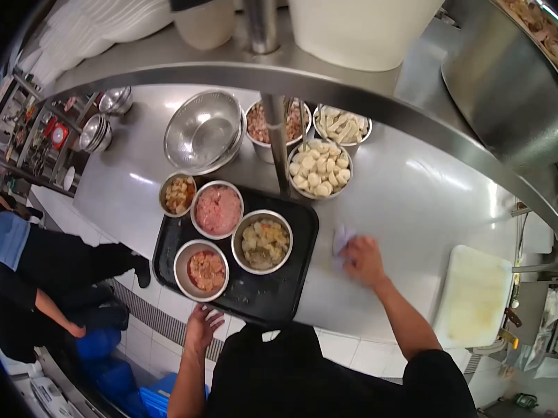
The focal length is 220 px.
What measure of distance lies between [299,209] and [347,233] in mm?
140

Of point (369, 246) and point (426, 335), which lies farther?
point (369, 246)

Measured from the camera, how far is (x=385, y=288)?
43.8 cm

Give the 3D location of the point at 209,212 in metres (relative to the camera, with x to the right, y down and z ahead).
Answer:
(-0.173, 0.008, 0.518)

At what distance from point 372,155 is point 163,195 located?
64.0 centimetres

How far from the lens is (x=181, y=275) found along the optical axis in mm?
523

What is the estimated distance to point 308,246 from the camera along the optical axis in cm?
55.2

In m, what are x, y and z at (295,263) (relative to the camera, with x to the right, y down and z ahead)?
(0.043, 0.143, 0.548)

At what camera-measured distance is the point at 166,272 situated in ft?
1.868

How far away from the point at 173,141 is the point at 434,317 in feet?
3.087

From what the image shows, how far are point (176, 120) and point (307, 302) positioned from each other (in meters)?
0.654

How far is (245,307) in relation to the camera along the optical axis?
1.737 ft

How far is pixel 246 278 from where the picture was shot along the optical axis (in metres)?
0.556

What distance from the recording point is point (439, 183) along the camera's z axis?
0.537m

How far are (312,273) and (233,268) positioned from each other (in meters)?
0.215

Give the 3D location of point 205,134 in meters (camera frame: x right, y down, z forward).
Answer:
(-0.220, -0.220, 0.584)

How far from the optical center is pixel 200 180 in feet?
1.908

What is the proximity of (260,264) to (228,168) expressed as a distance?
0.298 meters

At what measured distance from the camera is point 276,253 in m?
0.505
